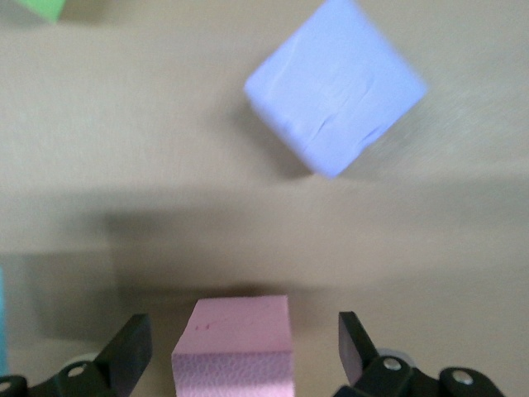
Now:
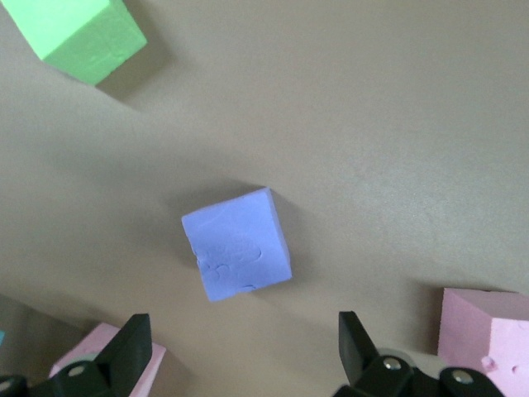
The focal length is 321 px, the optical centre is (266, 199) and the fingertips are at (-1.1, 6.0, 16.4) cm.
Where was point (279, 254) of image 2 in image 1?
[395, 68]
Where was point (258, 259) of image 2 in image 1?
[369, 90]
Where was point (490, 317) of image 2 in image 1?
out of view
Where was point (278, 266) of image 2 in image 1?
[403, 86]
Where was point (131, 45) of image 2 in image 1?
out of view
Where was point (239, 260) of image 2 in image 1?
[345, 105]
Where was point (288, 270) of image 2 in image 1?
[415, 89]
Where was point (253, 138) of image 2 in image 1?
out of view
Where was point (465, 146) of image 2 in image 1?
out of view
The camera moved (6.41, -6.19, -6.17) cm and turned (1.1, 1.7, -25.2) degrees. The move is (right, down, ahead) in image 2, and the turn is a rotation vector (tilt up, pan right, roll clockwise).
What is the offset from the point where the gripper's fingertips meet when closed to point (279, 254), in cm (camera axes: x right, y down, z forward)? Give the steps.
Match in image 1: (395, 68)
Lens distortion: small
Corrected for the turn = (395, 68) rotated by (-1.1, -1.7, 25.2) degrees = (425, 140)
Shift in x = 425 − 279 = 146 px
Pixels from centre = 425 − 266 = 159 px
Depth = (focal length × move right − pixels from centre × move ahead) ÷ shift = (321 × 6.41 − 159 × (-6.17)) ÷ 146 = (2057.61 − (-981.03)) ÷ 146 = 3038.64 ÷ 146 = 20.8 cm
Right of the camera = (x − centre x) × depth ÷ focal length = (279 − 266) × 20.8 ÷ 321 = 0.8 cm
Down from the camera = (y − centre y) × depth ÷ focal length = (254 − 199) × 20.8 ÷ 321 = 3.6 cm
From the fingertips = (right, down, depth) − fingertips = (0.8, 3.6, 20.8) − (-1.1, 6.0, 16.4) = (1.9, -2.4, 4.4) cm
Between the fingers? no
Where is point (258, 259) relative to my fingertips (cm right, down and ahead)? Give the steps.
Match in image 1: (369, 90)
Lens distortion: small
Corrected for the turn = (369, 90) rotated by (-1.1, -1.7, 25.2) degrees = (393, 149)
Shift in x = 393 − 258 = 135 px
Pixels from centre = 393 − 266 = 127 px
Depth = (focal length × move right − pixels from centre × move ahead) ÷ shift = (321 × 6.41 − 127 × (-6.17)) ÷ 135 = (2057.61 − (-783.59)) ÷ 135 = 2841.2 ÷ 135 = 21.0 cm
Right of the camera = (x − centre x) × depth ÷ focal length = (258 − 266) × 21.0 ÷ 321 = -0.5 cm
Down from the camera = (y − centre y) × depth ÷ focal length = (259 − 199) × 21.0 ÷ 321 = 3.9 cm
From the fingertips = (right, down, depth) − fingertips = (-0.5, 3.9, 21.0) − (-1.1, 6.0, 16.4) = (0.6, -2.1, 4.6) cm
Between the fingers? no
